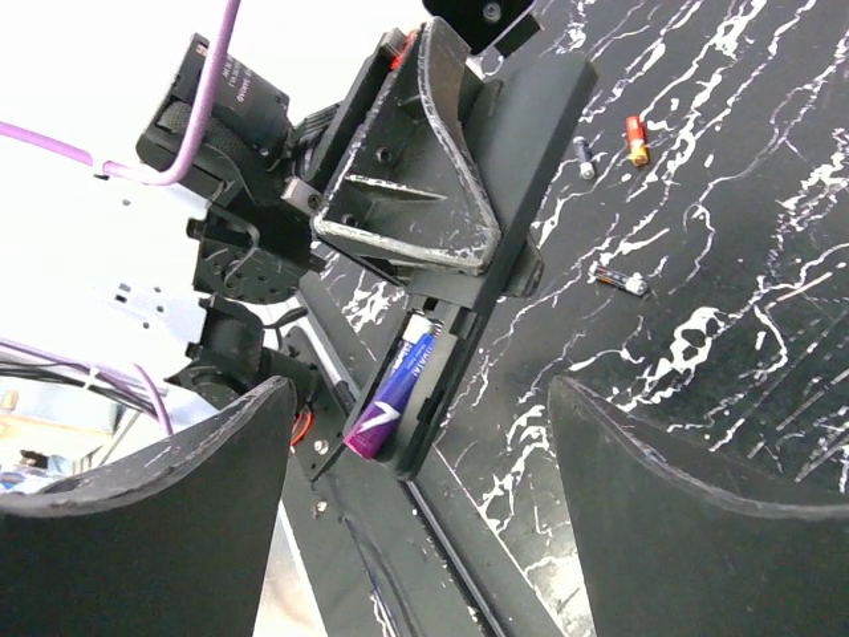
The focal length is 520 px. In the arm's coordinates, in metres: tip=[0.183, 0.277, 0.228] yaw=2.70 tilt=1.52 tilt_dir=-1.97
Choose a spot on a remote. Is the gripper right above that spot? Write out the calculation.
Remote: at (511, 159)
Going straight down, the gripper lands at: (440, 401)
Error right in the image: about 0.038 m
Error up in the image: about 0.071 m
Image right, in the arm's axes = (cos(yaw), sin(yaw)) = (cos(2.70), sin(2.70)) = (-0.904, 0.427)
Image up, in the arm's axes = (-sin(yaw), cos(yaw)) = (-0.427, -0.904)
Move = error right * image right + error up * image up = 0.038 * (-0.904, 0.427) + 0.071 * (-0.427, -0.904) = (-0.065, -0.048) m
New position = tip + move = (0.183, 0.277) + (-0.065, -0.048) = (0.118, 0.229) m
Length of the move = sqrt((-0.065)^2 + (-0.048)^2) = 0.081 m
Lined up (within 0.02 m)? 0.081 >= 0.02, so no
